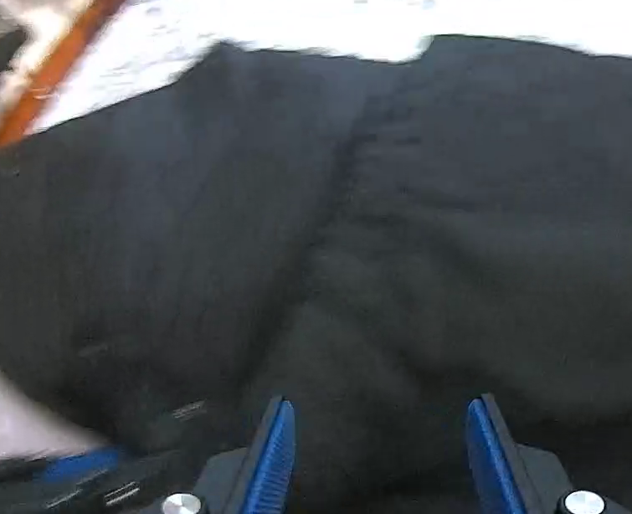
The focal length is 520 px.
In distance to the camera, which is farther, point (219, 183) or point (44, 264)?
point (44, 264)

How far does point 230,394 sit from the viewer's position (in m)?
0.21

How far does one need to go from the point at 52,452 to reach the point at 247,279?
8.15 inches

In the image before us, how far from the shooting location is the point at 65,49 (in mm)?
1914

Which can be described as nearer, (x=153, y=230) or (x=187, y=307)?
(x=187, y=307)

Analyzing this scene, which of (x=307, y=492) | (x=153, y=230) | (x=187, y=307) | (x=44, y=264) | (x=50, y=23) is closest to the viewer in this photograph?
(x=307, y=492)

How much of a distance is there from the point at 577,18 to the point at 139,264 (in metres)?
0.30

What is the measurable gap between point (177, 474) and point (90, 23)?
2.28m

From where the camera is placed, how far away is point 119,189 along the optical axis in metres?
0.30

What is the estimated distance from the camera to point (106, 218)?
0.29m

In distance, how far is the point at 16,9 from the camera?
5.509 ft

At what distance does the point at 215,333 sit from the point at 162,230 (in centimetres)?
7.3

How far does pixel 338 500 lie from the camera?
171 millimetres

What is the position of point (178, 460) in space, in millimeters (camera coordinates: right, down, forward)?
(-60, 85, 200)

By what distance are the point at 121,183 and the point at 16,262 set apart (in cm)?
11.5

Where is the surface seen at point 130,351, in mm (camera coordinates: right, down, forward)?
(-92, 45, 239)

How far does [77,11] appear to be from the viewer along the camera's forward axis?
1904 mm

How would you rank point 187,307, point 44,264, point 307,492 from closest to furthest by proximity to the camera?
point 307,492 → point 187,307 → point 44,264

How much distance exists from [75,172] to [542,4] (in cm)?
33.9

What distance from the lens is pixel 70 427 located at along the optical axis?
0.971ft

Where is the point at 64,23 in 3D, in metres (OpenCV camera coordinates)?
(-1.119, -1.006, 1.887)

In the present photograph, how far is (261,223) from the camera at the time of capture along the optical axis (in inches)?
9.03

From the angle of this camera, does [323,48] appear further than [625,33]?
Yes
